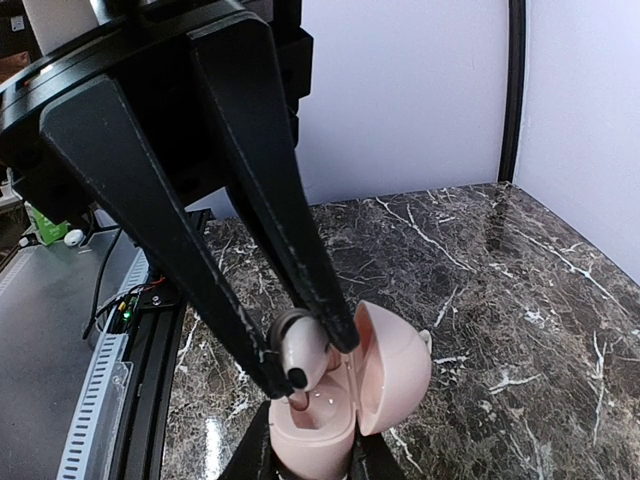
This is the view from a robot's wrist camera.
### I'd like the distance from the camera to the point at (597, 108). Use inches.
About 17.3 inches.

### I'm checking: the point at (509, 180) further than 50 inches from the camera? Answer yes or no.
no

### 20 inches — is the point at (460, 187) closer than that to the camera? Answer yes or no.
no

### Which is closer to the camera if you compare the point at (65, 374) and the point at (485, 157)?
The point at (65, 374), it seems.

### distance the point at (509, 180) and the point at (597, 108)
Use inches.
Around 13.0 inches.

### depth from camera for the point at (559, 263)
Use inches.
Looks like 18.0 inches.

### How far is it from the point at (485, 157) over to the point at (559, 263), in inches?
Close to 14.8 inches.

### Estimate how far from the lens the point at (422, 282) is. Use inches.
The point at (422, 282) sits about 18.3 inches away.

